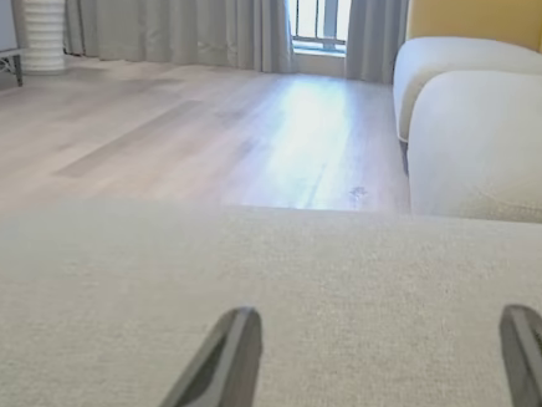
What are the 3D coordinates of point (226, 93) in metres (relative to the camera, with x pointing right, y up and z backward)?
(-0.197, 0.515, -3.060)

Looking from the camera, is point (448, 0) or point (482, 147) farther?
point (448, 0)

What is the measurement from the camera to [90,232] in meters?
0.455

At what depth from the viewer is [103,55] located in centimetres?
400.0

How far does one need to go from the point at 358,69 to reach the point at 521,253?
3464 mm

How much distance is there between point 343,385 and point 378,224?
0.679 ft

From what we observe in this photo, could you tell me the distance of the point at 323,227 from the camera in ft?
1.474

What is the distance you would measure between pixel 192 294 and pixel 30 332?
3.25 inches

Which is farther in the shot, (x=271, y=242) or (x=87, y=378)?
(x=271, y=242)

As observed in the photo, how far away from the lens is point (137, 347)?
302 mm

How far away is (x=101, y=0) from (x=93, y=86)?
1.074 metres

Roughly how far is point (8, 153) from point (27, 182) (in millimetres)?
293

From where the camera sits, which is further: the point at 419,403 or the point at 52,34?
the point at 52,34

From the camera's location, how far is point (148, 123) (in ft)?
7.969

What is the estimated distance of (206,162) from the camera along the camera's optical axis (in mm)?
1947

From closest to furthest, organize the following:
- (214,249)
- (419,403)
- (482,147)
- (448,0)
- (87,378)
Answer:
1. (419,403)
2. (87,378)
3. (214,249)
4. (482,147)
5. (448,0)

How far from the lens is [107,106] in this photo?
2652 mm

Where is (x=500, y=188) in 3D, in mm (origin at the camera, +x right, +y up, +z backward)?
(267, 20, -687)

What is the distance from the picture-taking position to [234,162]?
1.959 m

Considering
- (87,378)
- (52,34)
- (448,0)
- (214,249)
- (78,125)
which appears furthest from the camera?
(52,34)

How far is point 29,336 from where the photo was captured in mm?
319

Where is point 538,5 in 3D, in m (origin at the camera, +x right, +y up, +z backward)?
(1.162, 0.869, -2.597)

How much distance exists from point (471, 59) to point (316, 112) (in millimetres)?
984
